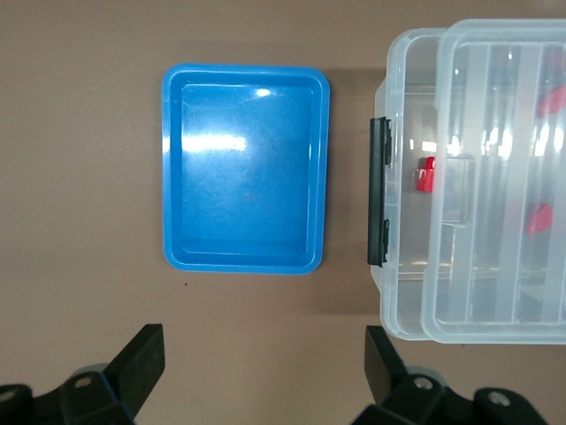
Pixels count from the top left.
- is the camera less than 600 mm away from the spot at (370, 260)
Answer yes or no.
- yes
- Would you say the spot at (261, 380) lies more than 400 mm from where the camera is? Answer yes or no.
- yes
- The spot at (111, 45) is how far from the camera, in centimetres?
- Around 55 cm.
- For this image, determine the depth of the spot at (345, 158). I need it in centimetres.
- 58 cm from the camera.
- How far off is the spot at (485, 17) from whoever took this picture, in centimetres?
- Roughly 55 cm.
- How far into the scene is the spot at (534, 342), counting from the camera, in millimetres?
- Approximately 437 mm.
